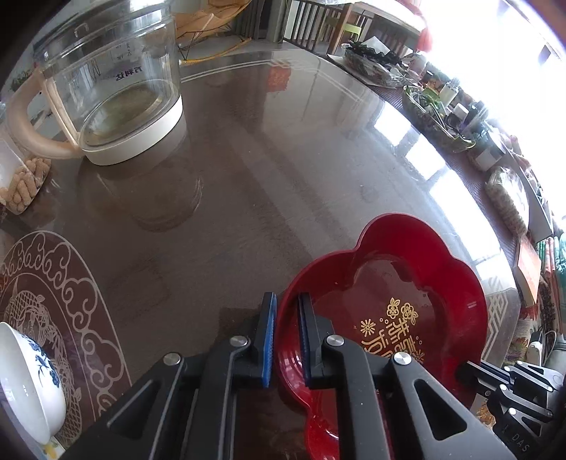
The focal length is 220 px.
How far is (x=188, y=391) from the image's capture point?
60 mm

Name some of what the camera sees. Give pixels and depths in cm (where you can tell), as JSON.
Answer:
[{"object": "red flower-shaped plate", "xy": [389, 280], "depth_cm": 16.0}, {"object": "cluttered sideboard", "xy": [442, 117], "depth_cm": 38.0}, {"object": "glossy brown table", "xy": [283, 159], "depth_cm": 20.0}, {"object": "glass kettle", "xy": [113, 96]}]

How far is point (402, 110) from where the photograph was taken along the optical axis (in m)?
0.413

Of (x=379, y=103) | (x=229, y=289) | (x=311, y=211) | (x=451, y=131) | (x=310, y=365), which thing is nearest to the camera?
(x=310, y=365)

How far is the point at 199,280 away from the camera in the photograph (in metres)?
0.147

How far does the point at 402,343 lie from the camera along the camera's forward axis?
0.468ft

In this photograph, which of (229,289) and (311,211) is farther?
(311,211)

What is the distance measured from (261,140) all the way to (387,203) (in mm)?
144

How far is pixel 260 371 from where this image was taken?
66mm

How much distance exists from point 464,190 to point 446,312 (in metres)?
0.230

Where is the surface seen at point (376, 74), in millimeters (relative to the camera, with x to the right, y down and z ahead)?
(253, -473, 436)

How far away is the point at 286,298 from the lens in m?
0.110

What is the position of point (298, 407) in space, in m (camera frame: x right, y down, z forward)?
(0.009, 0.118, 0.124)

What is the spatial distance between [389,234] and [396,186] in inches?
3.89

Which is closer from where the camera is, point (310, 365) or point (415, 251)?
point (310, 365)

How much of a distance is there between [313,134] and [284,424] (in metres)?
0.276

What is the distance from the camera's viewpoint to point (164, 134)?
186mm

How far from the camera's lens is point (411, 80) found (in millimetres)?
449
